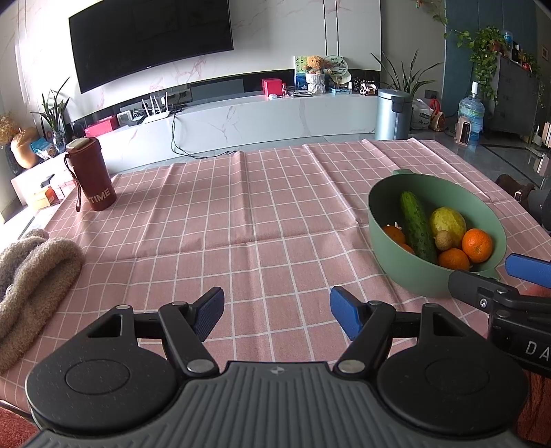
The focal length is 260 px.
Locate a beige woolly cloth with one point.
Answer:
[33,276]

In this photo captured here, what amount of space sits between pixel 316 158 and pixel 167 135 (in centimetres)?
139.4

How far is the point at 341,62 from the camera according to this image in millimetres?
1598

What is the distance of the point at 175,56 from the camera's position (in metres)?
1.34

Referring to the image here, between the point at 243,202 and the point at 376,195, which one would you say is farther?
the point at 243,202

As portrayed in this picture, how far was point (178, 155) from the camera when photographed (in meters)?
1.66

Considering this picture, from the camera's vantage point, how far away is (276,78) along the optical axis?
1.70 m

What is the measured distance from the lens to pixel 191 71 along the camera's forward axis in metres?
1.52

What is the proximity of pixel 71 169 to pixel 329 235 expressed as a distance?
521 mm

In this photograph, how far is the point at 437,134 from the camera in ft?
6.07

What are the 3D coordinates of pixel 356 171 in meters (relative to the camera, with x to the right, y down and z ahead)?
(0.168, -0.123, 0.510)

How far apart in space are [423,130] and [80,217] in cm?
241.7

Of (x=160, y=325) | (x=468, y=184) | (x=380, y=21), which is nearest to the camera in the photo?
(x=160, y=325)

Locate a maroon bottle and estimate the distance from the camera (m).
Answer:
(90,179), 0.429 m

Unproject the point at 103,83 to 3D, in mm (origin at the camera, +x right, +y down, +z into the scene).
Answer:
(-1243, -1053, 1300)

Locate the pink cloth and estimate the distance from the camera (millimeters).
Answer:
(258, 214), 415 millimeters

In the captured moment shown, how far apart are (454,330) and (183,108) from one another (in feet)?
6.45

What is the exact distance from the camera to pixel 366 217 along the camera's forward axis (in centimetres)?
38.9

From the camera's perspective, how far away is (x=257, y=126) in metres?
1.65

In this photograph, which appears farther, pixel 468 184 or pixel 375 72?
pixel 375 72
